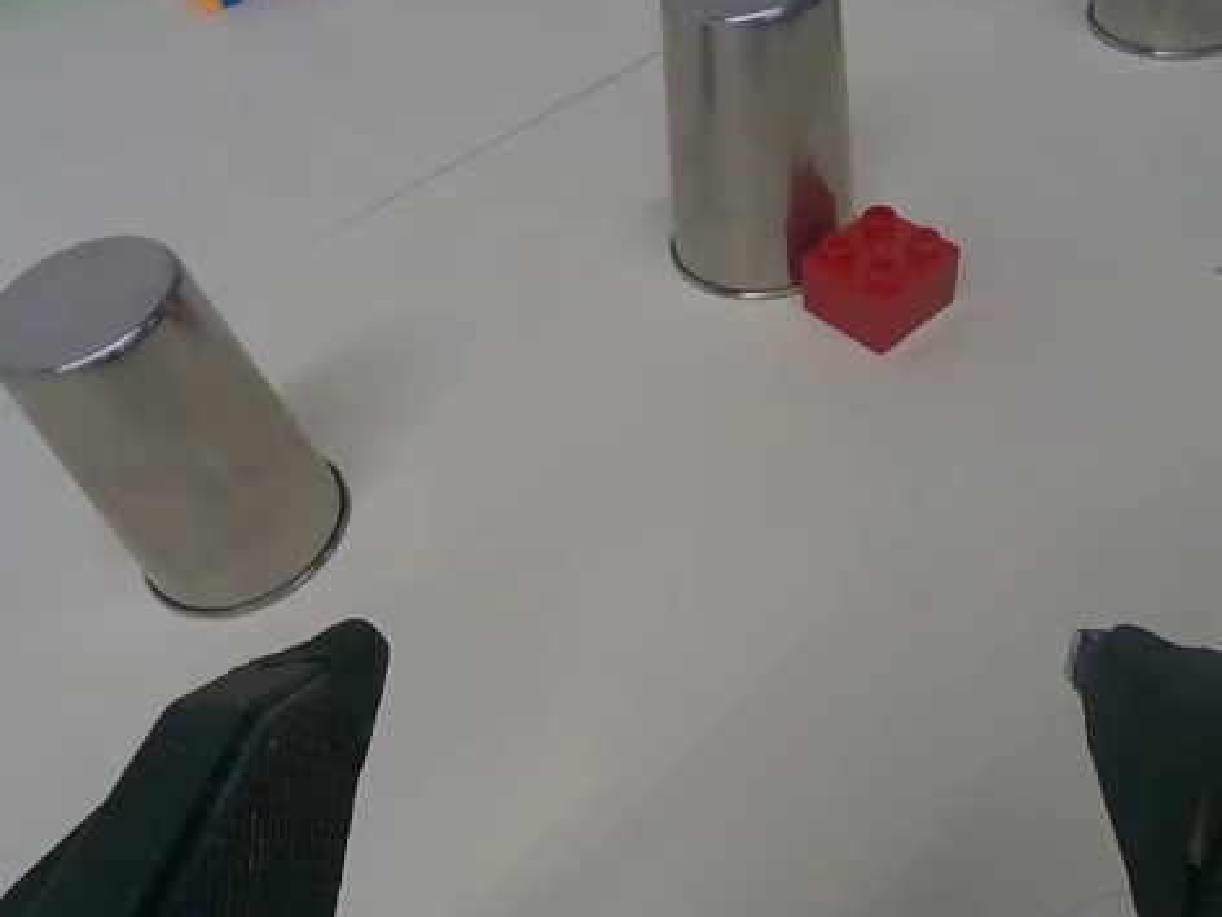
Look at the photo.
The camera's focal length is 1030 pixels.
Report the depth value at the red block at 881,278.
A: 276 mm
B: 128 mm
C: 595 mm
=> A: 276 mm
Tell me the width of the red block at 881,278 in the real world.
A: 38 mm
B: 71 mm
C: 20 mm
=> A: 38 mm
